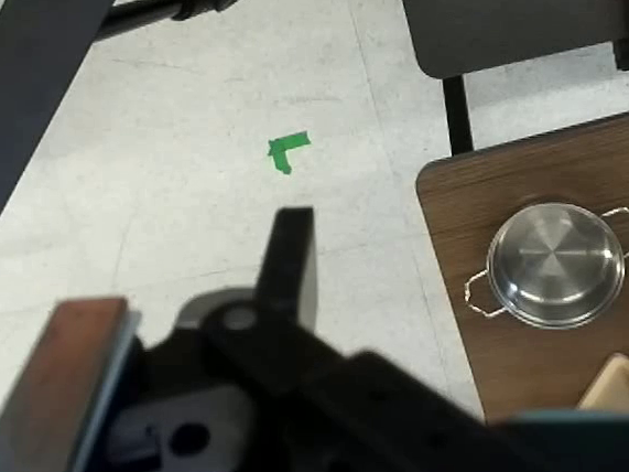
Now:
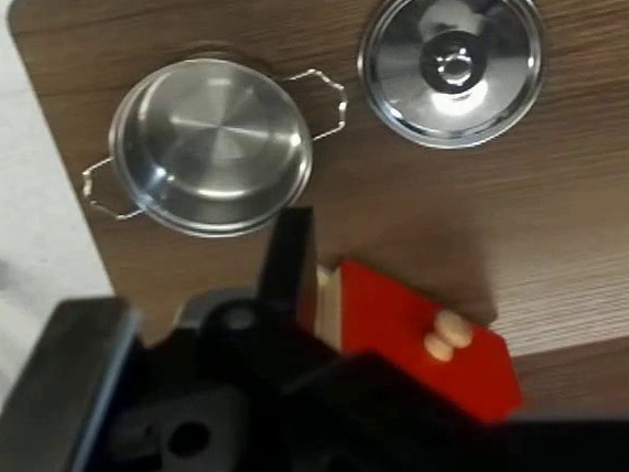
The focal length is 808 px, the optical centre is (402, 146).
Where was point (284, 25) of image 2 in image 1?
[598, 180]
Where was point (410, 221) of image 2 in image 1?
out of view
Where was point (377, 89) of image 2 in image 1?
out of view
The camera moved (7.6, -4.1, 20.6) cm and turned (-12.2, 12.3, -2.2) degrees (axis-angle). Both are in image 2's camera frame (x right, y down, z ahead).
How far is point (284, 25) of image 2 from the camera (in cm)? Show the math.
In image 1: (598, 180)
Lens distortion: small
Corrected for the turn = (598, 180) rotated by (12.2, -12.3, 2.2) degrees = (423, 12)
Shift in x = 423 - 284 = 139 px
Pixels from centre = 423 - 402 = 21 px
Depth = (focal length * move right - pixels from centre * move ahead) / shift = (808 * 7.6 - 21 * 20.6) / 139 = (6140.8 - 432.6) / 139 = 5708.2 / 139 = 41.1 cm
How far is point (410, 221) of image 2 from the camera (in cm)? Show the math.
In image 1: out of view, so can't triangulate
Depth ~ 46.5 cm
